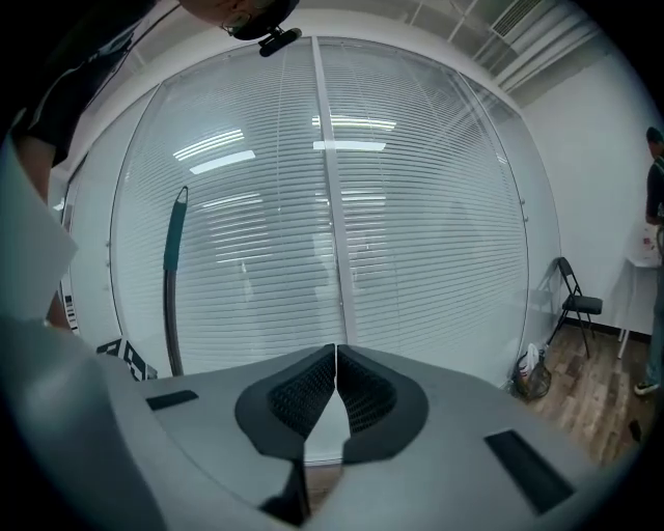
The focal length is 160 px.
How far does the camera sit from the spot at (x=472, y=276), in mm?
494 mm
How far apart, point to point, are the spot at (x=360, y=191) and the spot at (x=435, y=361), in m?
0.680 m
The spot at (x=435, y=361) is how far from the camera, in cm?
50.0 cm
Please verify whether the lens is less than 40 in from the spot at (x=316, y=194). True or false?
true
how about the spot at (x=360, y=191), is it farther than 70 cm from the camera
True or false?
false
